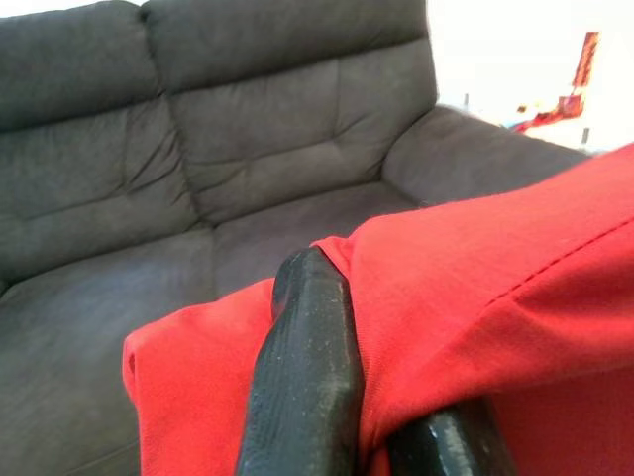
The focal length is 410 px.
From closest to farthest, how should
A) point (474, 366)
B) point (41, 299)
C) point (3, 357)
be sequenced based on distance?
1. point (474, 366)
2. point (3, 357)
3. point (41, 299)

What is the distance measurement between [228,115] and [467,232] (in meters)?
0.92

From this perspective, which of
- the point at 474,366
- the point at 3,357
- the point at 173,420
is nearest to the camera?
the point at 474,366

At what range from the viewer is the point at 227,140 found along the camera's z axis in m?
0.92

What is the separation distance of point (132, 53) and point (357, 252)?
3.156 feet

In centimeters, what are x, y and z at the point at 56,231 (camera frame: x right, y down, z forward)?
(-57.7, -1.1, 87.2)

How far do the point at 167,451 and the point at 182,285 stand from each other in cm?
70.2

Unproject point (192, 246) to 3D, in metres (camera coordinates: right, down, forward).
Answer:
(-0.276, 0.021, 0.864)

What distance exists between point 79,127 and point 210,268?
44.1cm

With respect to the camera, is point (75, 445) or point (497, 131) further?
point (497, 131)

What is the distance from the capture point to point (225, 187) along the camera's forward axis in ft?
3.07

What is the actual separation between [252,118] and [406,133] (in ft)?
1.23

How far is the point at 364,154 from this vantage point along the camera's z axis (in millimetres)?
973

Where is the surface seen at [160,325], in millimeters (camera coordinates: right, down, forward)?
(-39, 22, 98)

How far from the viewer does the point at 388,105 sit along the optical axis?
0.97 m

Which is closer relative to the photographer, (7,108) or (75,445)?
(75,445)

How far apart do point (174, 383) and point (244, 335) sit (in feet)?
0.06

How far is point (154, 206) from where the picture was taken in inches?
35.77

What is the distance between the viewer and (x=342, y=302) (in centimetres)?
6.4

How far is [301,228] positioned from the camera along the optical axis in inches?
33.12

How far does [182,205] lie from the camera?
93.0 cm

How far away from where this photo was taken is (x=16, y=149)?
851 mm
